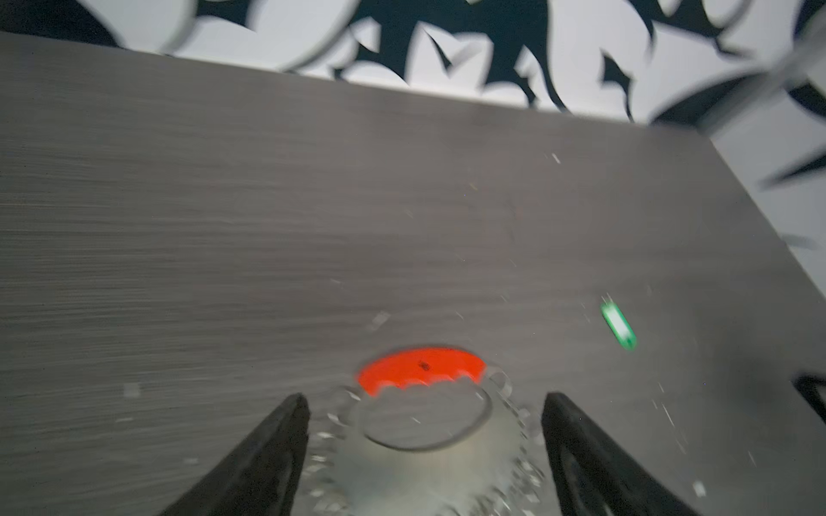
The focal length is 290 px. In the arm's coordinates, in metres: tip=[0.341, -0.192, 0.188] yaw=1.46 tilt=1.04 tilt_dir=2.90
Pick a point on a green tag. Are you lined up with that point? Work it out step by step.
Green tag: pixel (615, 319)
Spot straight below the gripper: (372, 428)
Error right in the picture ≈ 0.268 m
Error up in the picture ≈ 0.101 m
Picture right, in the arm's axes = (cos(yaw), sin(yaw)) = (cos(1.46), sin(1.46)) = (0.111, 0.994)
Picture up, in the arm's axes = (-sin(yaw), cos(yaw)) = (-0.994, 0.111)
Move = error right · picture right + error up · picture up = 0.268 · (0.111, 0.994) + 0.101 · (-0.994, 0.111) = (-0.071, 0.278) m
Target = tip + move = (0.341, -0.192) + (-0.071, 0.278) = (0.270, 0.086) m
Distance to move = √((-0.071)² + 0.278²) = 0.287 m
Lined up (within 0.02 m)? 0.287 ≥ 0.02, so no
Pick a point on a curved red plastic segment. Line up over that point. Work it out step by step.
Curved red plastic segment: pixel (428, 366)
Spot straight below the gripper: (372, 428)
Error right in the picture ≈ 0.048 m
Error up in the picture ≈ 0.047 m
Picture right, in the arm's axes = (cos(yaw), sin(yaw)) = (cos(1.46), sin(1.46)) = (0.111, 0.994)
Picture up, in the arm's axes = (-sin(yaw), cos(yaw)) = (-0.994, 0.111)
Move = error right · picture right + error up · picture up = 0.048 · (0.111, 0.994) + 0.047 · (-0.994, 0.111) = (-0.041, 0.053) m
Target = tip + move = (0.341, -0.192) + (-0.041, 0.053) = (0.300, -0.139) m
Distance to move = √((-0.041)² + 0.053²) = 0.067 m
Lined up to begin with (within 0.02 m)? 0.067 ≥ 0.02, so no
